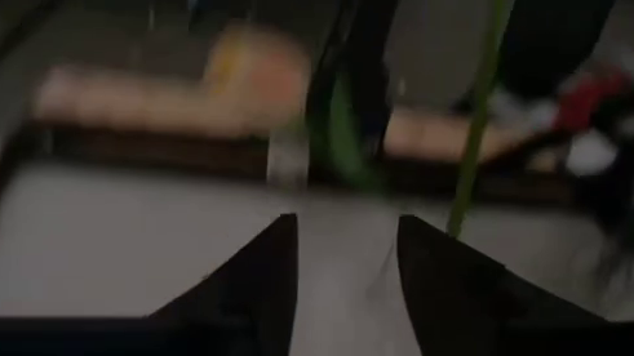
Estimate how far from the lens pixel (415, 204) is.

21.1 inches

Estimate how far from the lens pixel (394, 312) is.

16.8 inches

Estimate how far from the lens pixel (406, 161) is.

22.0 inches

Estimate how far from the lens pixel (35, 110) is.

20.8 inches

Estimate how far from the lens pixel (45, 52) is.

82.7 inches

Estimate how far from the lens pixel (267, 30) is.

102.7 inches

